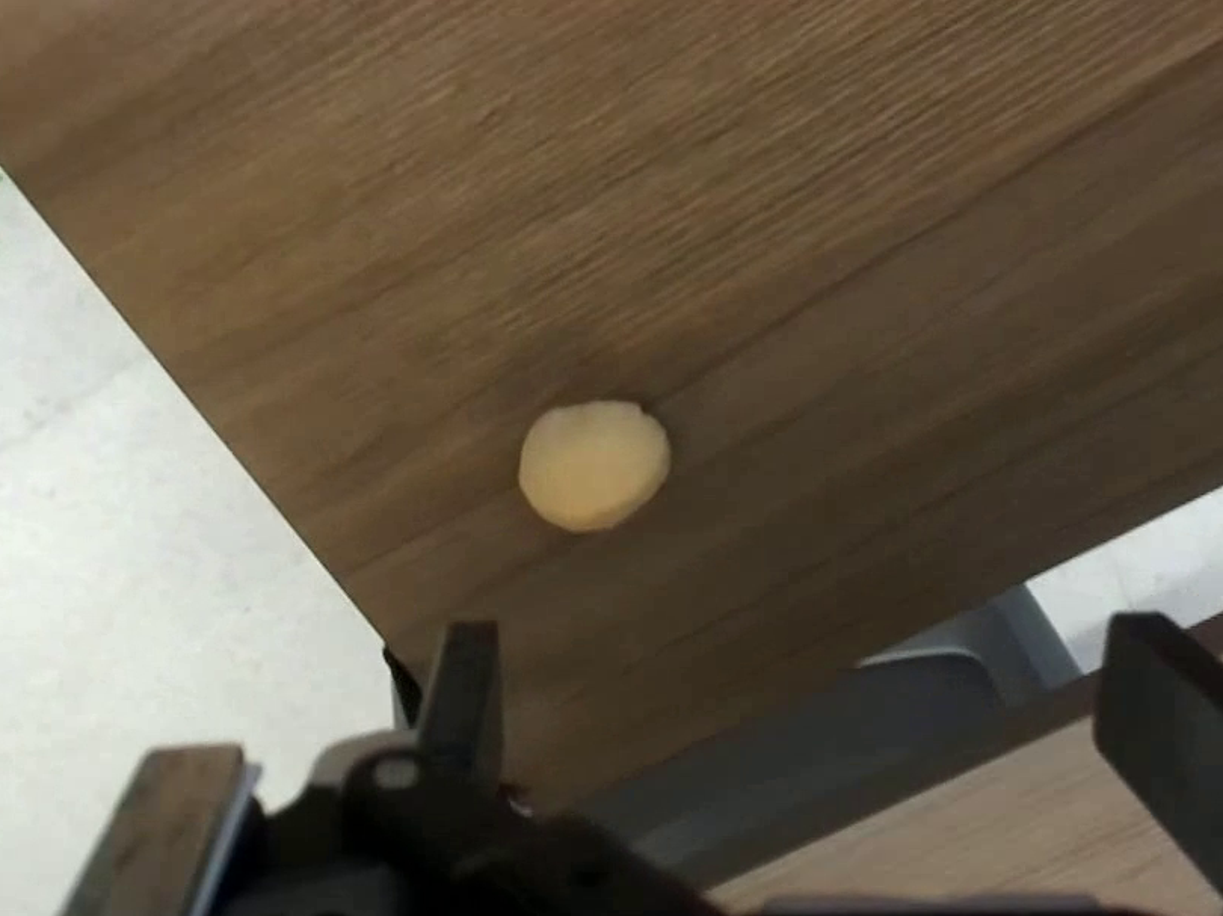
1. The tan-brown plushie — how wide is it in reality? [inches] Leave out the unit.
2.1
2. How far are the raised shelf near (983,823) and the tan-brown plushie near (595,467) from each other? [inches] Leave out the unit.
6.3
